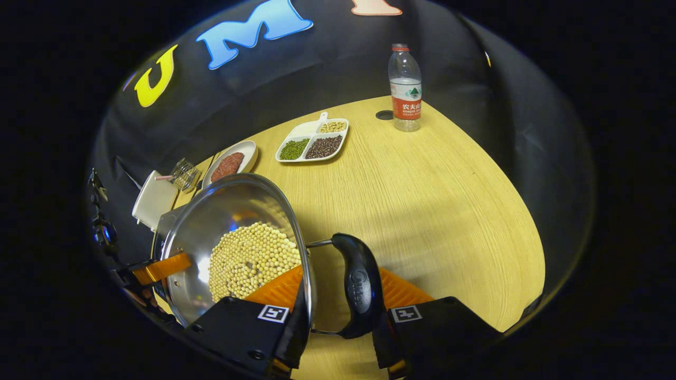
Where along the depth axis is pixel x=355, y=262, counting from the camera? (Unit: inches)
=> 3.8in
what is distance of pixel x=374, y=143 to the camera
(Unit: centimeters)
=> 32.0cm
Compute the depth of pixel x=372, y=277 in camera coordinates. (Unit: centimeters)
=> 8.7cm
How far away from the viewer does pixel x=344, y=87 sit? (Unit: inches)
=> 17.3in
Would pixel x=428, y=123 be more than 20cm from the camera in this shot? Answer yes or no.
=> Yes
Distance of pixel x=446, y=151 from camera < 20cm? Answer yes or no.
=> No
